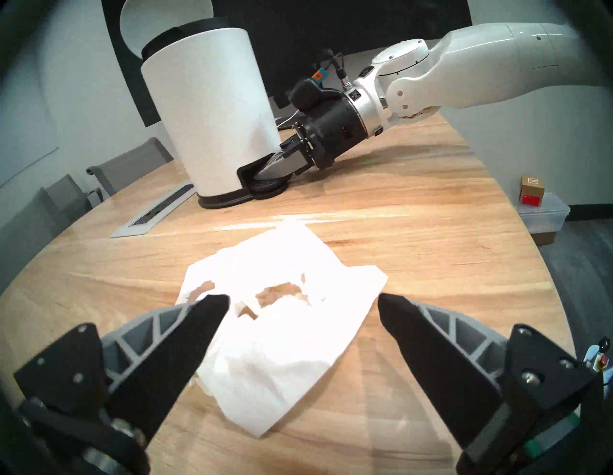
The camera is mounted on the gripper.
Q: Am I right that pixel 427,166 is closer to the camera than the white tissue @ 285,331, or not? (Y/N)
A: N.
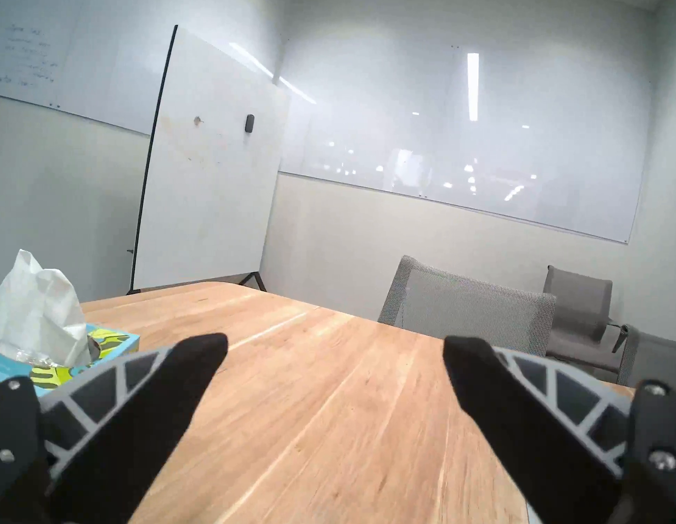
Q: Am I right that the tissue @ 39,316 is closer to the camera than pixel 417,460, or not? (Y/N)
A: Y.
